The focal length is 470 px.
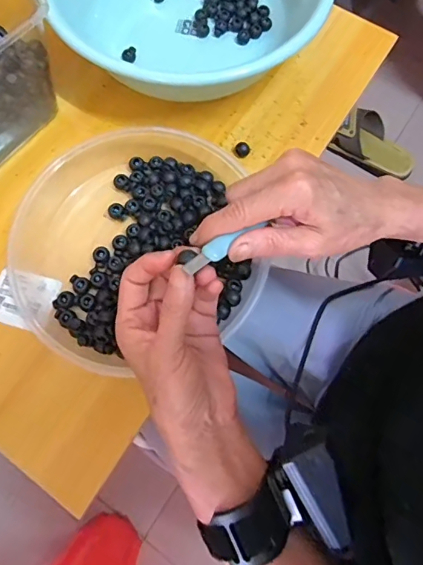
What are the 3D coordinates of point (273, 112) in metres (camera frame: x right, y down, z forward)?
(0.069, -0.192, 0.499)

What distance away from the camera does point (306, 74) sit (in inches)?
20.26

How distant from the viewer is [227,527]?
304mm

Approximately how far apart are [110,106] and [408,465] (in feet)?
1.474

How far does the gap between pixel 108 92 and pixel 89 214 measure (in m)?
0.148

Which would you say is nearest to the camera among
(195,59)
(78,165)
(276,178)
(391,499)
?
(276,178)

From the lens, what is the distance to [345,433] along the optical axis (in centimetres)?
45.0

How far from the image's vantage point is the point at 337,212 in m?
0.294

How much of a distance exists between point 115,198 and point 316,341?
0.262m

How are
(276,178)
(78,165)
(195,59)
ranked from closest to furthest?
1. (276,178)
2. (78,165)
3. (195,59)

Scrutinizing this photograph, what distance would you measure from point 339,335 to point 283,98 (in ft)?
0.876

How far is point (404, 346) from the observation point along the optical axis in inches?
18.37

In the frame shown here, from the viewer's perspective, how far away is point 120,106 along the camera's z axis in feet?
1.620

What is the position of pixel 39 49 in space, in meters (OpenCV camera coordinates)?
(-0.159, -0.215, 0.402)

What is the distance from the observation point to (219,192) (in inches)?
17.99

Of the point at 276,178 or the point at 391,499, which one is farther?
the point at 391,499

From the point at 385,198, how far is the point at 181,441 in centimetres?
20.2

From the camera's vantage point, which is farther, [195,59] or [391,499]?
[195,59]

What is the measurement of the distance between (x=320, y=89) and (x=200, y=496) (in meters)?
0.421

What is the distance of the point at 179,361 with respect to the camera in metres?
0.292

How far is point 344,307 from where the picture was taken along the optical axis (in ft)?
1.691

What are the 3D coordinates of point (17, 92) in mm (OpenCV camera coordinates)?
(-181, -177, 411)

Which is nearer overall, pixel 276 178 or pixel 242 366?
pixel 276 178
